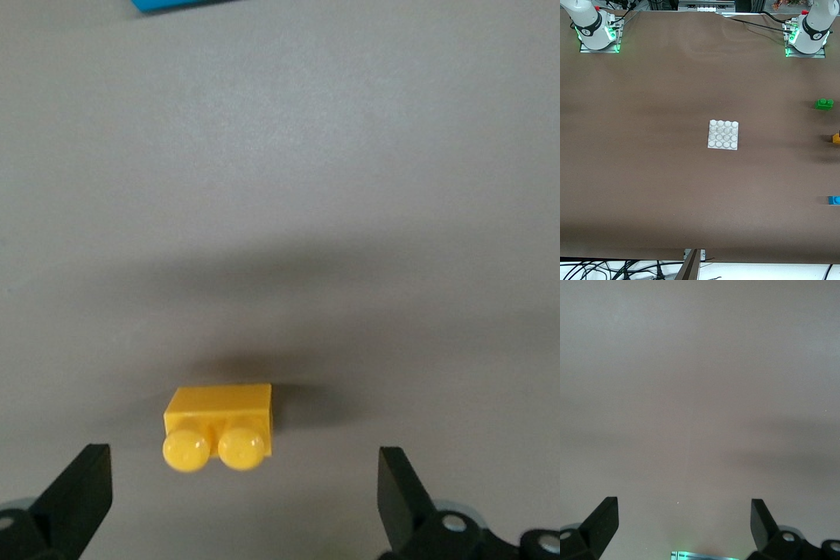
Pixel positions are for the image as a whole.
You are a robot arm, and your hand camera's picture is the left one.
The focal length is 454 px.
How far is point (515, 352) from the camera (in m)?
0.291
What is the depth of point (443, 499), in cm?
31.3
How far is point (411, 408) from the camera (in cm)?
30.0
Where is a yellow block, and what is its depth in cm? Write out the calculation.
Pixel: (219, 426)
Opposite edges: (164, 428), (271, 426)
Apparent size = √((271 - 164)² + (428 - 426)²) = 107 px
Real size ≈ 6.2 cm
Distance from the camera = focal length × real size / apparent size = 454 × 6.2 / 107 = 26.3 cm
